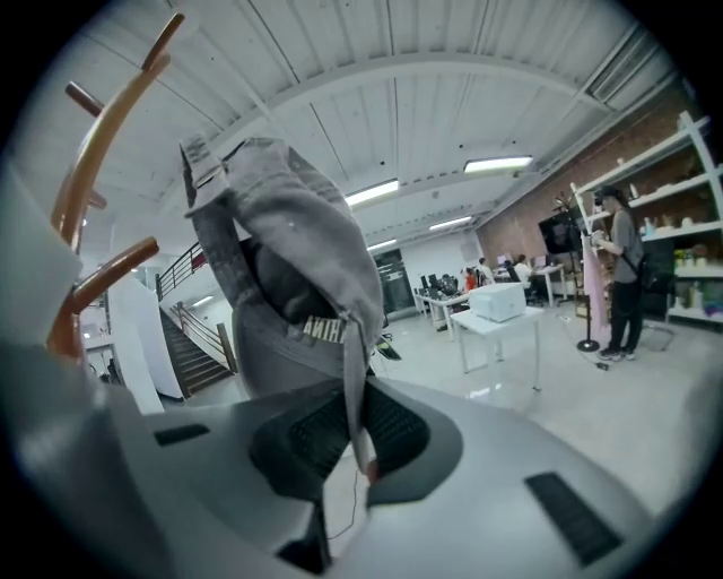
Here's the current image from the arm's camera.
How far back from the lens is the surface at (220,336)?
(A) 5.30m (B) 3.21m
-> (B)
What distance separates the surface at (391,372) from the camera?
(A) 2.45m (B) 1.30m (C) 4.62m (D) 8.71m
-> (A)
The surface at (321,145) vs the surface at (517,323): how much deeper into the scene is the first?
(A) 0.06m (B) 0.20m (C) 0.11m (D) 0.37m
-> (D)
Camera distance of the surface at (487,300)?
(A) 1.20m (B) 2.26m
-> (A)
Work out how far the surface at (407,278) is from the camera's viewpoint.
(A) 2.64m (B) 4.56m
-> (B)
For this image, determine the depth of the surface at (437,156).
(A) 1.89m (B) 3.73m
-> (A)
